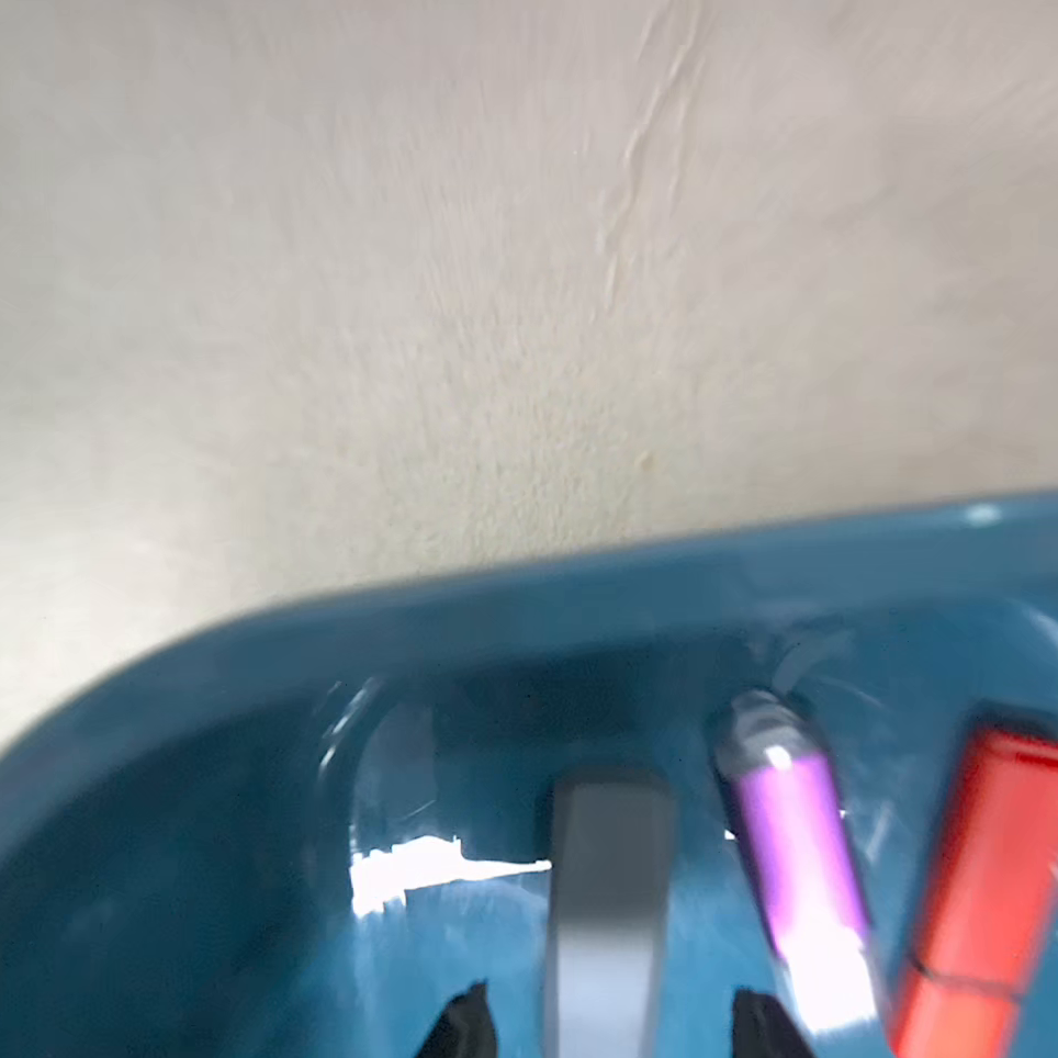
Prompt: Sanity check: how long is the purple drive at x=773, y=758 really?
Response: approximately 5.5 centimeters

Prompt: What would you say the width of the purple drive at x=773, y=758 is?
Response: approximately 1.5 centimeters

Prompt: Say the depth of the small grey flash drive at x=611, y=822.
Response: approximately 10.7 centimeters

